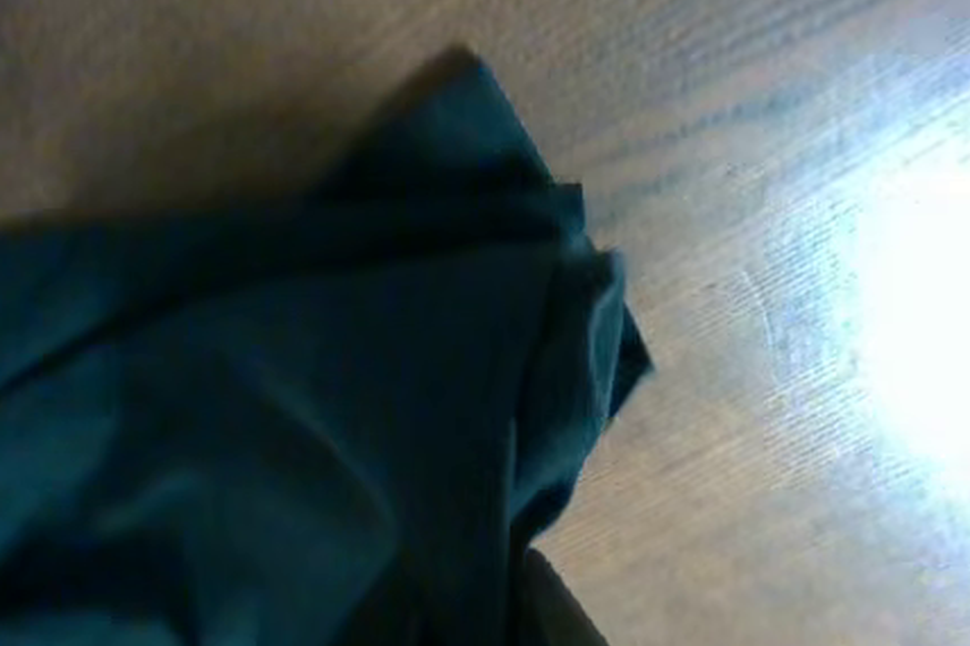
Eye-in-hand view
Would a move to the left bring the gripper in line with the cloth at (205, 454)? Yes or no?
yes

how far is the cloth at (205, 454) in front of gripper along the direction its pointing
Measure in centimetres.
10.3cm

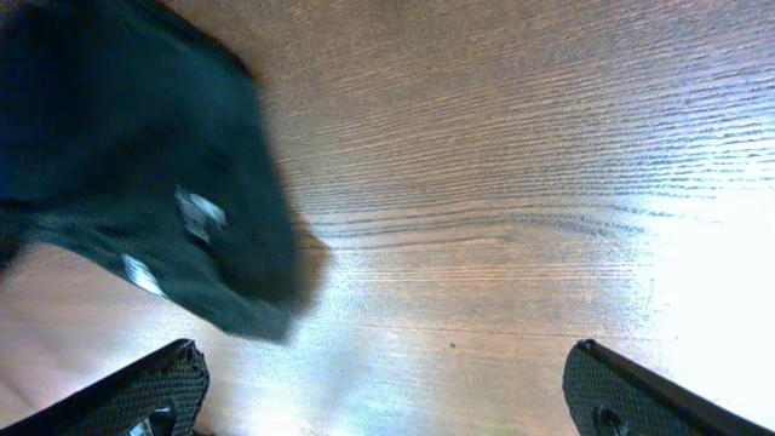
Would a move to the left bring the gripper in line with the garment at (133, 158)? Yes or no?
yes

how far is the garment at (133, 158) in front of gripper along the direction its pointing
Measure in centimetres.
19.6cm

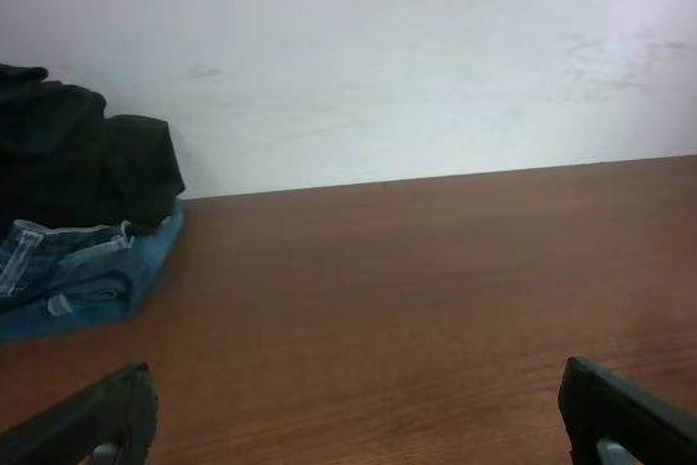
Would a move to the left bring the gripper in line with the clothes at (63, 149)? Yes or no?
yes

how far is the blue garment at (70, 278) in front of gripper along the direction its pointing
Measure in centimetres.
23.6cm

